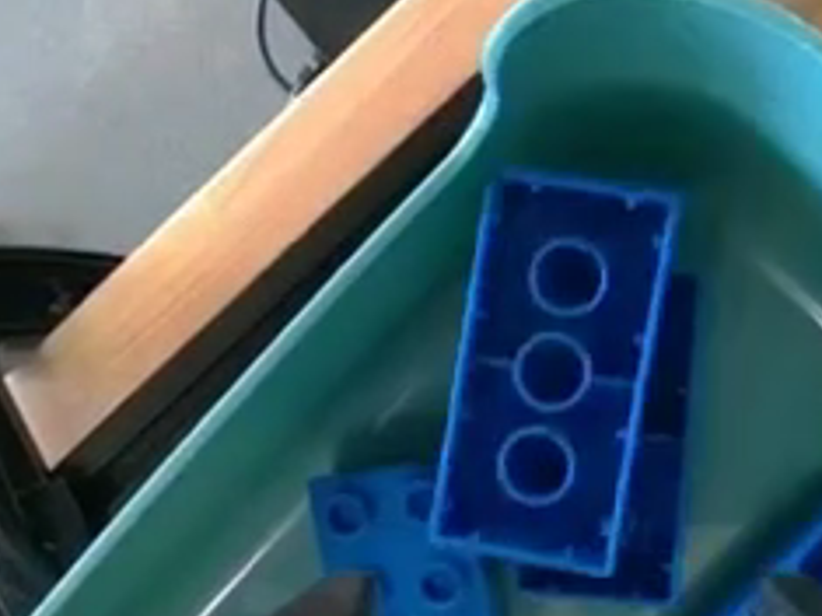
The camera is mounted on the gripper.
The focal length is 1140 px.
> I'm curious how wide the blue block seen at column 571, row 243 is. Give it in millimetres.
31
> Please report the distance between the lens and the blue block seen at column 571, row 243. Give it in millimetres.
186
> How long would the blue block seen at column 571, row 243 be if I held it up to a ruler? Give it in millimetres.
65
